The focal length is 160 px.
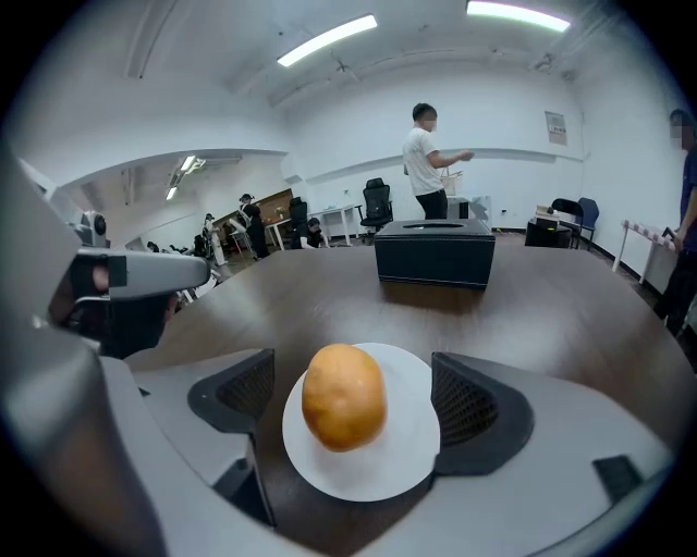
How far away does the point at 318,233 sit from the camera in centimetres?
300.0

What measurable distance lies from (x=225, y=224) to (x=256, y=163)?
309.3 cm

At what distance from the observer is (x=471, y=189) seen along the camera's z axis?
98.19 inches

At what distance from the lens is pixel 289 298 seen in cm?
37.9

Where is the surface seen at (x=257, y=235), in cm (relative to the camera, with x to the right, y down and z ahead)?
(-223.5, -93.6, 371.9)

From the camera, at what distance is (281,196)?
4.17m

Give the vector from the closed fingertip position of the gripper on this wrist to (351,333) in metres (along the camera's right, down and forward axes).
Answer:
(0.011, 0.041, 0.142)

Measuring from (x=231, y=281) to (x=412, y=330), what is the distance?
2.167 feet

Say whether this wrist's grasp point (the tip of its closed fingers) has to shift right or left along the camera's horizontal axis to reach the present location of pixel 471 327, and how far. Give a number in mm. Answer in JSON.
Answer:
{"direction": "right", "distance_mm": 181}

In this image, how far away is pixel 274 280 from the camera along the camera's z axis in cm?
49.5

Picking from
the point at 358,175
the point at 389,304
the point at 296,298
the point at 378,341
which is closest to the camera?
the point at 378,341

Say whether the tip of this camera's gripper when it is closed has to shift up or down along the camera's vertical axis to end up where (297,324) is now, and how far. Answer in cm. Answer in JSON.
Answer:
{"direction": "down", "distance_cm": 4.2}

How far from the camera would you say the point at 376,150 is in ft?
9.18

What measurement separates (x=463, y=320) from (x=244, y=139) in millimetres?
3864

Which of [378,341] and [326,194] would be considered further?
[326,194]

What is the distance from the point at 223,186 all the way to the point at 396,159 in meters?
6.01

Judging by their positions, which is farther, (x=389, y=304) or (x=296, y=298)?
(x=296, y=298)

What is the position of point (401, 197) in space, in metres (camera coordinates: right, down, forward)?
(1.077, -1.553, 3.112)

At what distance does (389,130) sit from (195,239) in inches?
319.38

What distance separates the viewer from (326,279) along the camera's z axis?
42.9 centimetres

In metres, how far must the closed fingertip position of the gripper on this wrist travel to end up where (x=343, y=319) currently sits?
0.18

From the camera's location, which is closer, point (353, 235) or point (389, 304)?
point (389, 304)

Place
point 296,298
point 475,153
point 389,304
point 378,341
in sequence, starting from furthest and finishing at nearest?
point 475,153, point 296,298, point 389,304, point 378,341

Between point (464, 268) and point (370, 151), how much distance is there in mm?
3558

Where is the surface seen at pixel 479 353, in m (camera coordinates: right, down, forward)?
(0.163, 0.099, 0.162)

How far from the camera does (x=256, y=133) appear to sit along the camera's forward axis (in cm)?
241.2

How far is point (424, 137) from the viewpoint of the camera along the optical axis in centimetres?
112.4
